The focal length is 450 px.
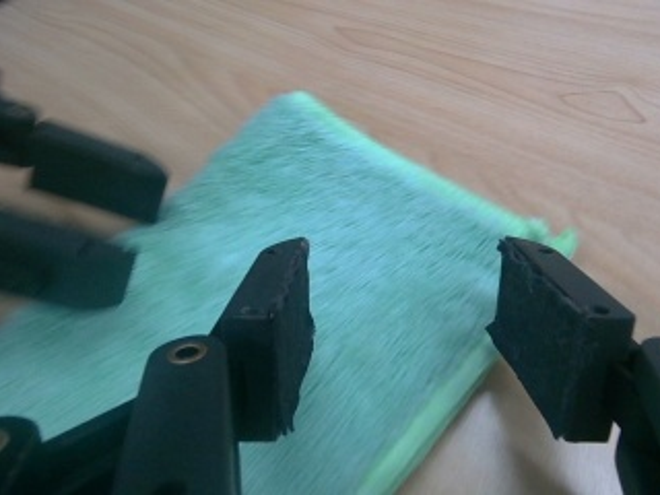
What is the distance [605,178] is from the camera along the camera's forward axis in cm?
13.8

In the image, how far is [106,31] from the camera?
31.0cm

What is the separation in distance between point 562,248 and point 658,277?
0.085ft

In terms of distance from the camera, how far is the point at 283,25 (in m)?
0.253

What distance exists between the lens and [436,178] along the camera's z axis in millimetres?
151

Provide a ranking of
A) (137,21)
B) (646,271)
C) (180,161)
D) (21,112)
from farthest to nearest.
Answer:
1. (137,21)
2. (180,161)
3. (21,112)
4. (646,271)

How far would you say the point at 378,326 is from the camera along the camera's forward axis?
10.4 centimetres

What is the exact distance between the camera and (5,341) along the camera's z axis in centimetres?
14.8

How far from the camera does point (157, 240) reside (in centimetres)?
16.3

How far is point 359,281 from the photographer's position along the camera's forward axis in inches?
4.60

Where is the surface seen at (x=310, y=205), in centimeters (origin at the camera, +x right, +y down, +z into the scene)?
(-0.6, -1.4, 14.9)

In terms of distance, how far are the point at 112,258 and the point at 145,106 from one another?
142 mm

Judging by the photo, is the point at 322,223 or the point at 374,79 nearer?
the point at 322,223

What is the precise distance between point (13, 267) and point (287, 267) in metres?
0.078

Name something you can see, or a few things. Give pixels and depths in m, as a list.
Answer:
- towel (343, 271): 0.122 m

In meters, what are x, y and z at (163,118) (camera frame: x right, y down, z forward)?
(-0.081, -0.063, 0.226)

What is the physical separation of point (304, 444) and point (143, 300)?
0.075 meters

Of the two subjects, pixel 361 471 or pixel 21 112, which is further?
pixel 21 112
